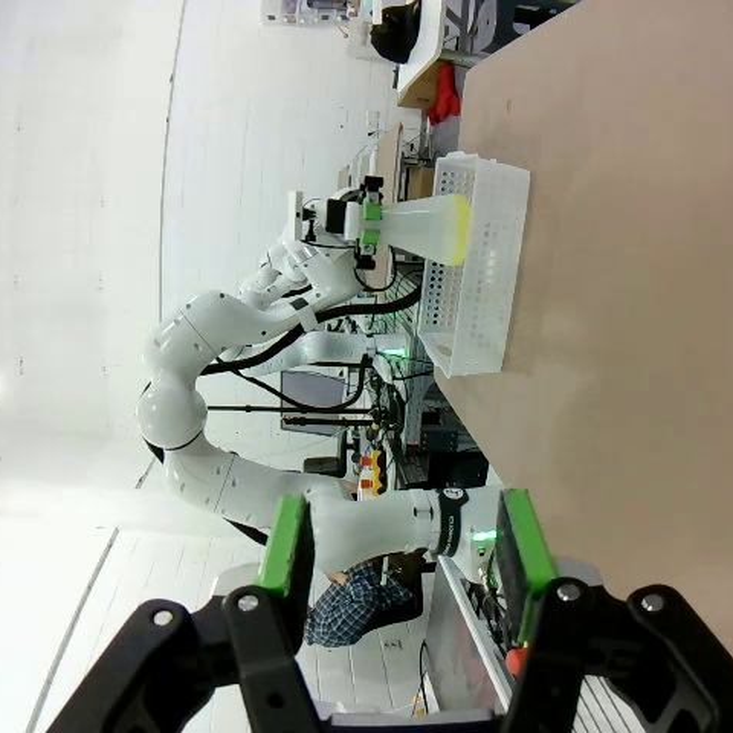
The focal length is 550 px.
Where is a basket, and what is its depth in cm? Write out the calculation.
Position in the image: (466, 304)
Endpoints: (460, 374), (484, 160)
Size in the image = √((484 − 460)² + (374 − 160)²) = 215 px
Actual size ≈ 27.4 cm
Depth = focal length × actual size ÷ size in the image = 550 × 27.4 ÷ 215 = 70.1 cm
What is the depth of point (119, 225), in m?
3.854
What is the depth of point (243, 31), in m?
3.583
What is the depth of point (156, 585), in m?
3.155
